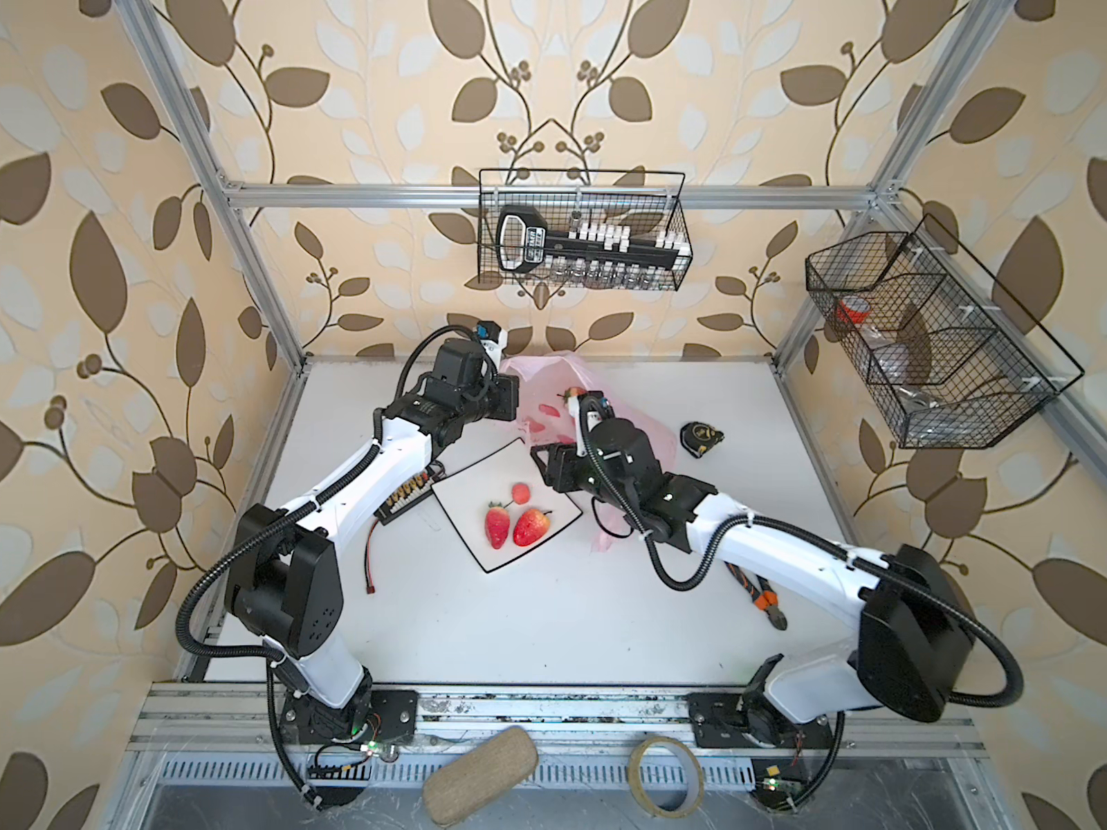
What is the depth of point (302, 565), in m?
0.44
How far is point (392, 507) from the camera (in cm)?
97.1
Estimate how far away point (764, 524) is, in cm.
52.2
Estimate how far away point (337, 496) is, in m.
0.50
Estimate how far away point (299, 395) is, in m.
1.19
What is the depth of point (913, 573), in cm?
44.1
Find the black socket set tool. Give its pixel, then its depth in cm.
(524, 238), 85.6 cm
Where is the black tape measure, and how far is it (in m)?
(697, 437), 1.045 m
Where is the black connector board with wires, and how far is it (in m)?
(418, 489), 0.997 m
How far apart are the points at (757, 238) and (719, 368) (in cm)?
32.3
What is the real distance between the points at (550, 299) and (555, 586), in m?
0.61
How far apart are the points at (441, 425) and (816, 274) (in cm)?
67.6
